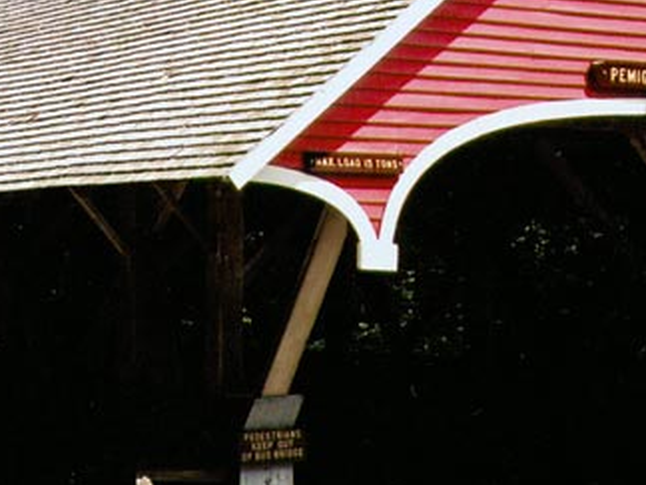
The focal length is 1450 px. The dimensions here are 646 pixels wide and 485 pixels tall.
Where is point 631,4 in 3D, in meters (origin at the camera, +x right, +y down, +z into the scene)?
(2.35, -1.82, 11.24)

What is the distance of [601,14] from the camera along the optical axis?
11122mm

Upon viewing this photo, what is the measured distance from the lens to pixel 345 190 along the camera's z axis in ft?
32.1

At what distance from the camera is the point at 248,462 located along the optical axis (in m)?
10.2

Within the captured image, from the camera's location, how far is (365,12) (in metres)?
10.1

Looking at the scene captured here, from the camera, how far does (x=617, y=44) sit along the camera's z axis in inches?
439

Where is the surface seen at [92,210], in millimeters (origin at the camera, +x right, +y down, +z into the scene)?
(-1670, -232, 10455)

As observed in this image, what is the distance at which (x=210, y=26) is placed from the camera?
38.5ft

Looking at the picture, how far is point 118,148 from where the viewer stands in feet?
33.4

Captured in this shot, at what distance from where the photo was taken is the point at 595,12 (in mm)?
11095

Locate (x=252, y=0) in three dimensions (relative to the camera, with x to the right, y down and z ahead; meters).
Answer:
(-0.58, -1.96, 11.76)

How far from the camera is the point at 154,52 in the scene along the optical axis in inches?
469
